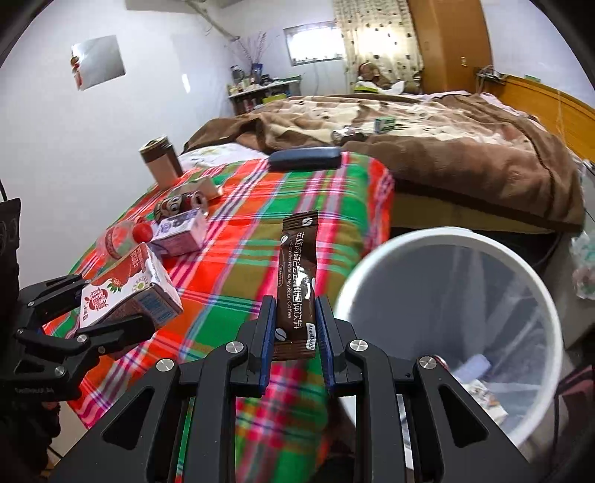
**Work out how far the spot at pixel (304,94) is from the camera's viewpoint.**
About 224.5 cm from the camera.

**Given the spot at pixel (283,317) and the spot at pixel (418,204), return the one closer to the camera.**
The spot at pixel (283,317), by the look of it.

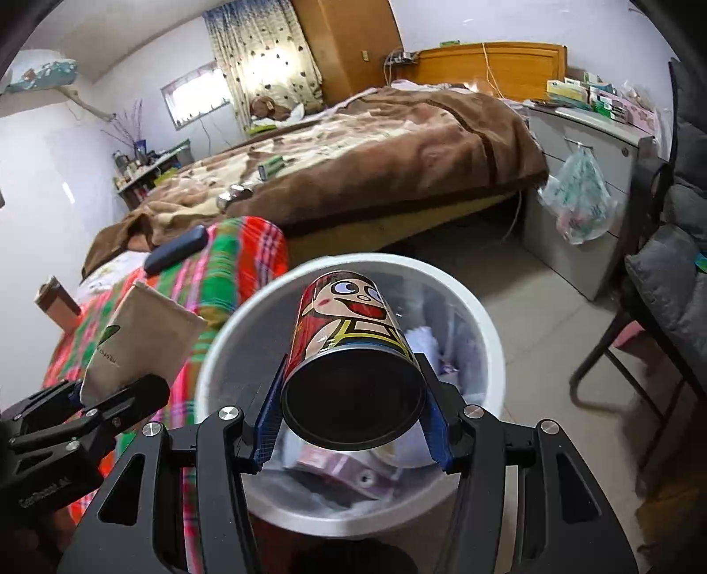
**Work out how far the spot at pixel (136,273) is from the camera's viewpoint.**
About 43.0 cm from the camera.

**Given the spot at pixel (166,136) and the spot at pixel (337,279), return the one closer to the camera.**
The spot at pixel (337,279), by the look of it.

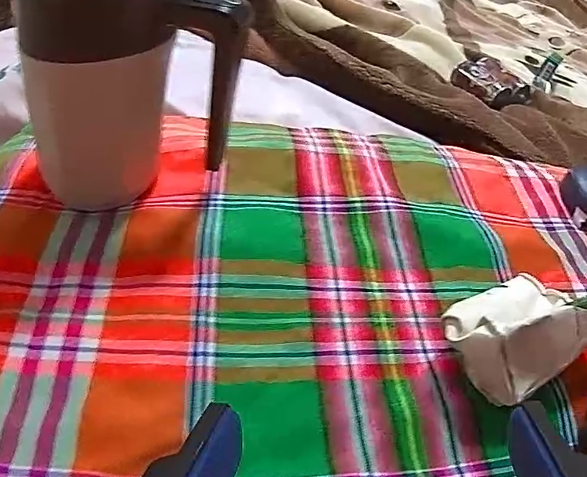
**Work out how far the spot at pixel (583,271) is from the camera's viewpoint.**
About 25.8 cm from the camera.

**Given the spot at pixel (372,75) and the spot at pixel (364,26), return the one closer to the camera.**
The spot at pixel (372,75), by the look of it.

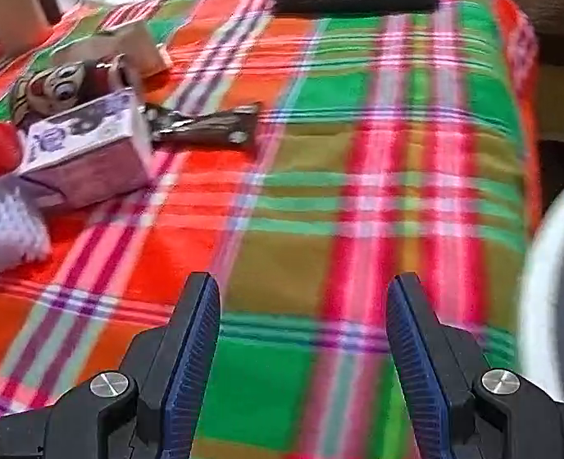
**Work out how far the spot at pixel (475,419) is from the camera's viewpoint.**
About 7.2 cm from the camera.

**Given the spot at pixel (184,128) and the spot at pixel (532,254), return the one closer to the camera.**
The spot at pixel (532,254), by the look of it.

